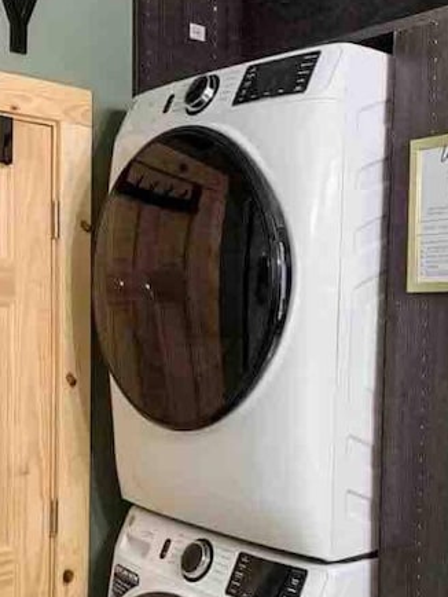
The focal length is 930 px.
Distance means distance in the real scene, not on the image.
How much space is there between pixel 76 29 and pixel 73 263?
55cm

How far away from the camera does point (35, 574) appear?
2.18 metres

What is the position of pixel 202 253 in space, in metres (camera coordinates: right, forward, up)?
(-0.04, 1.78, 0.08)

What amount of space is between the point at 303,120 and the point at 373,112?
0.47ft

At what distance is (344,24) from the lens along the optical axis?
2.41 meters

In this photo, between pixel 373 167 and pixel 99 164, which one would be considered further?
pixel 99 164

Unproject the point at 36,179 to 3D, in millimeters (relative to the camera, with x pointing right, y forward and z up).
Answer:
(-431, 2196, 270)

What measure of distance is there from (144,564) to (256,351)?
0.62 metres

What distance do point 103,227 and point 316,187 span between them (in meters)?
0.58

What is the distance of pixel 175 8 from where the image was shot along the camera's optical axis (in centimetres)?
248

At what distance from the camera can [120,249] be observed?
78.3 inches

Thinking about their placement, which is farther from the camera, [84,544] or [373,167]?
[84,544]

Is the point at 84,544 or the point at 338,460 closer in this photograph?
the point at 338,460

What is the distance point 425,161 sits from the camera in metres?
1.69

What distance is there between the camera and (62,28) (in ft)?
7.40

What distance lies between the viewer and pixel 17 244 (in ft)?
7.09

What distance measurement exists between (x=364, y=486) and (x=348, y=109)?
2.28 ft

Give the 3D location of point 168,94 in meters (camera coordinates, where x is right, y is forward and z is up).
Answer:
(-0.12, 2.05, 0.43)

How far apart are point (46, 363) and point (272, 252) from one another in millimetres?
766

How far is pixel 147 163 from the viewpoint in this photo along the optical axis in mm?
1981

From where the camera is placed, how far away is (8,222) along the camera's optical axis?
215 cm
